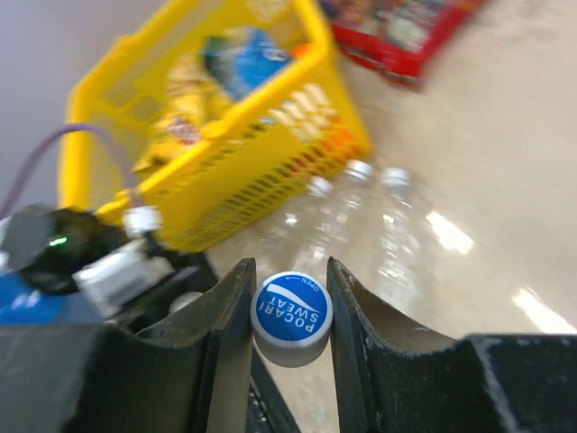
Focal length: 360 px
(1) How far is the bottle @ x=341, y=218 from me, looking through this camera, in centimeters? Tell me briefly.
Solution: Roughly 53.8 cm from the viewpoint.
(2) How far is the cap @ x=291, y=306 from me, looking through this camera, in centimeters? Tell me briefly.
Solution: Roughly 11.4 cm from the viewpoint.
(3) How far is the yellow basket from me, looking through this camera, in centimeters? Tell me briefly.
Solution: Roughly 45.5 cm from the viewpoint.
(4) How wide does the hand have to open to take the cap @ x=291, y=306, in centimeters? Tell me briefly.
Solution: It's about 2.6 cm across.
(5) Measure how far the cap @ x=291, y=306 and the bottle @ x=341, y=218 are from each other. Measure in centimeters. Tell me briefly.
Solution: Best guess: 43.0 cm.
